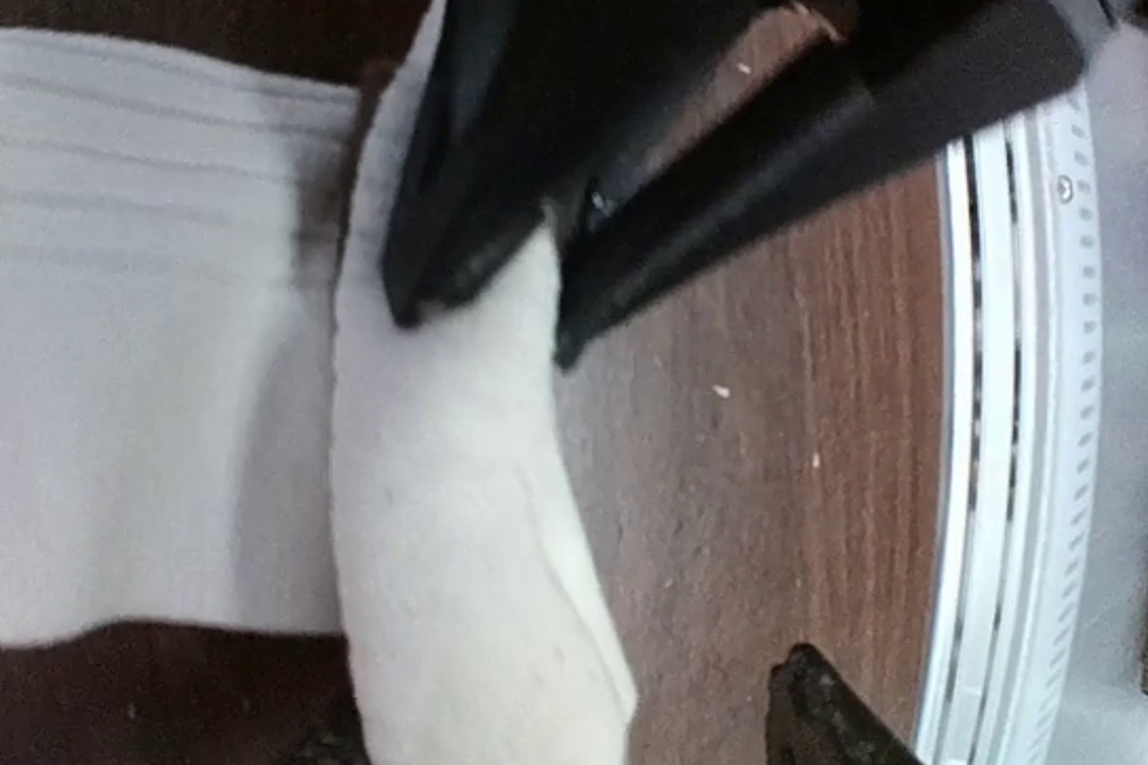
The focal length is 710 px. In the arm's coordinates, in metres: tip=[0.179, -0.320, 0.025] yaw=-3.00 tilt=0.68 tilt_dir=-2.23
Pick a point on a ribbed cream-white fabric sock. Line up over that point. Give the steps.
Ribbed cream-white fabric sock: pixel (487, 667)
Spot straight below the gripper: (539, 632)
Offset right in the image ≈ -0.024 m
Offset up in the image ≈ 0.016 m, after correcting for the viewing angle (in raw pixels, the point is below the landing spot)
Image right, in the arm's axes = (cos(yaw), sin(yaw)) = (cos(-3.00), sin(-3.00)) = (-0.990, -0.141)
Image up, in the arm's axes = (-sin(yaw), cos(yaw)) = (0.141, -0.990)
Move = offset right · image right + offset up · image up = -0.024 · (-0.990, -0.141) + 0.016 · (0.141, -0.990) = (0.026, -0.012) m
Target = tip + move = (0.179, -0.320) + (0.026, -0.012) = (0.205, -0.332) m
Length of the move = √(0.026² + (-0.012)²) = 0.029 m
Lined up already (within 0.02 m)? 0.029 ≥ 0.02, so no
